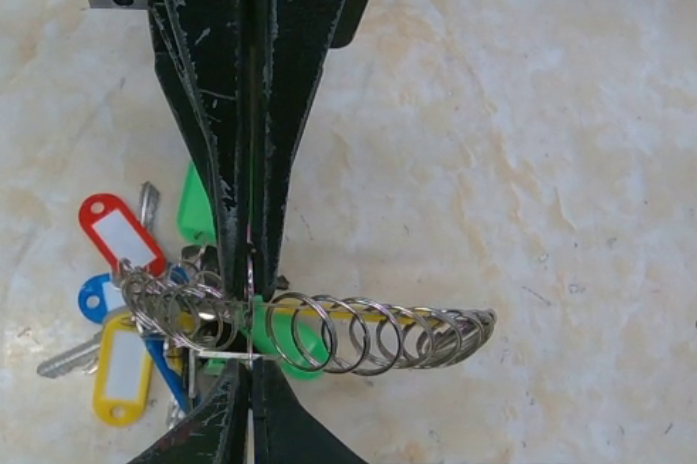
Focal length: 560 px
[request] How wide must the gripper open to fit around the yellow-tagged key @ (125, 363)? Roughly is fine.
[reply] That'd be about 2 cm.
[request] Depth estimate for the red key @ (110, 224), please. Roughly is fine.
[reply] Looks like 25 cm.
[request] How long is the yellow-tagged key @ (125, 363) at its longest point? Roughly is fine.
[reply] Probably 4 cm.
[request] Compute the depth of the yellow-tagged key @ (125, 363) in camera coordinates. Roughly is fine.
[reply] About 24 cm.
